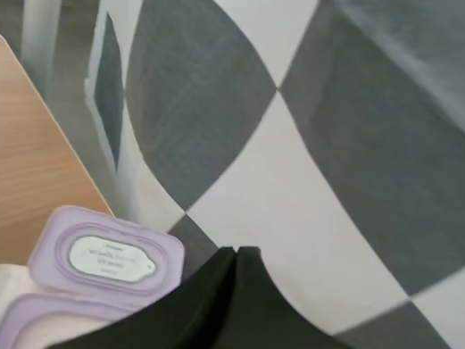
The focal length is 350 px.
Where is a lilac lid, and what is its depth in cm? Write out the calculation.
Position in the image: (90, 253)
Endpoints: (39, 240), (180, 277)
Span in pixels = √((180 − 39)² + (277 − 240)²) = 146 px
True span ≈ 10.7 cm
Depth = focal length × true span ÷ span in pixels = 350 × 10.7 ÷ 146 = 25.7 cm
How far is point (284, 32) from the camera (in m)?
0.20
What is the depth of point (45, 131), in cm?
37.2
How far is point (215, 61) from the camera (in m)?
0.25
